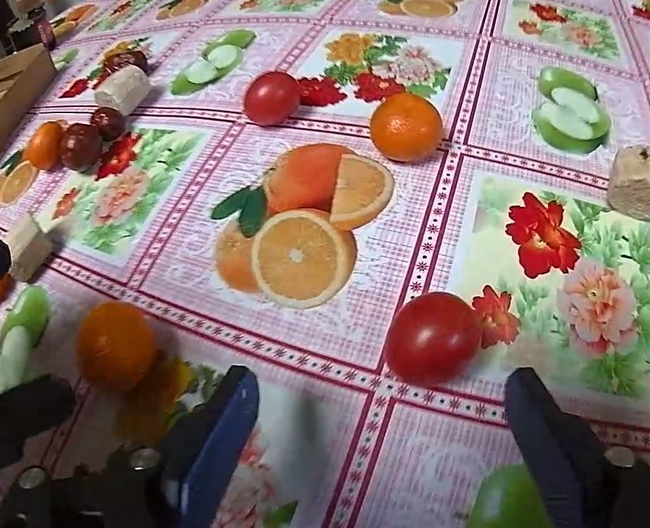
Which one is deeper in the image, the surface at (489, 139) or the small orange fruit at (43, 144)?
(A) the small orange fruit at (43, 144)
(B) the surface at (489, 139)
(A)
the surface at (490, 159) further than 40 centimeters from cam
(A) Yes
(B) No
(B)
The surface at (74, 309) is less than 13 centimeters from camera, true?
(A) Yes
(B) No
(B)
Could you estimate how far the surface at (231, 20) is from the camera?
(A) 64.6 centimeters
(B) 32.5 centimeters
(B)
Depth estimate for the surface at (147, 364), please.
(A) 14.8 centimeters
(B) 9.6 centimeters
(A)
